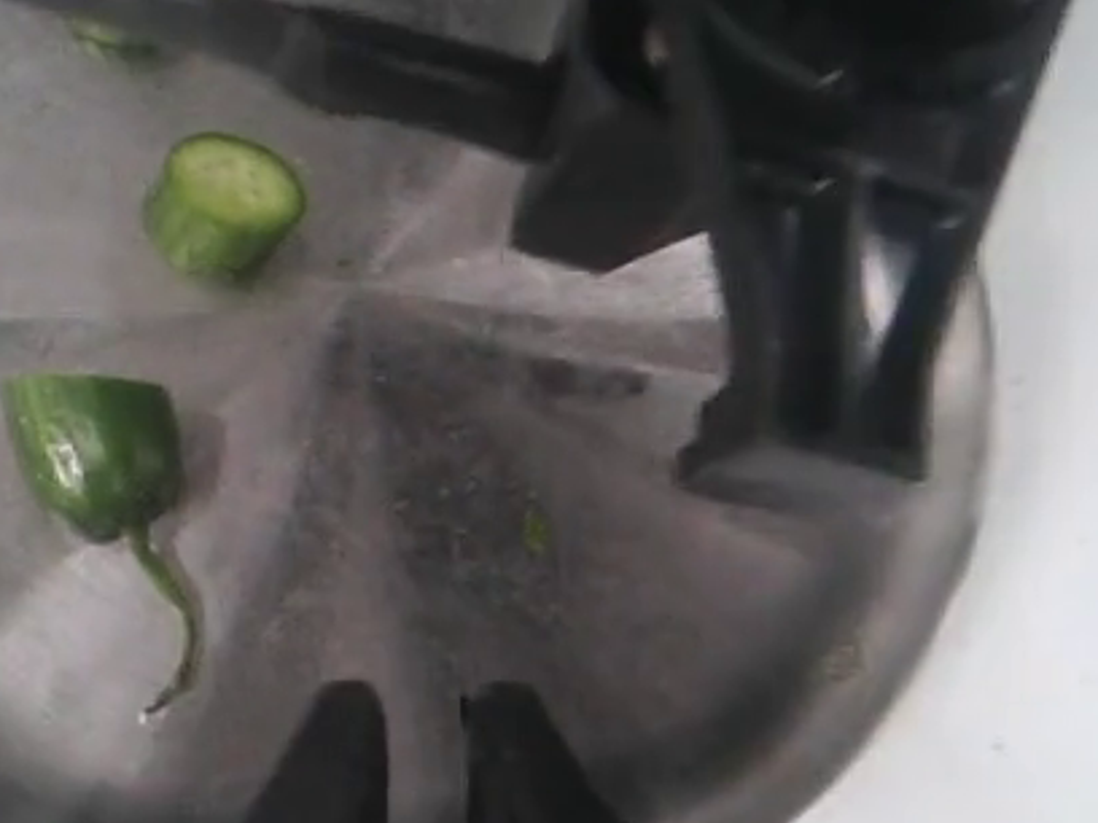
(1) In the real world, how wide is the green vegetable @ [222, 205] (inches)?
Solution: 1.1
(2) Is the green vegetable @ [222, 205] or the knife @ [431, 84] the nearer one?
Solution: knife
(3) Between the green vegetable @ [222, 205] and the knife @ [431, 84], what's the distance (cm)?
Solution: 8.7
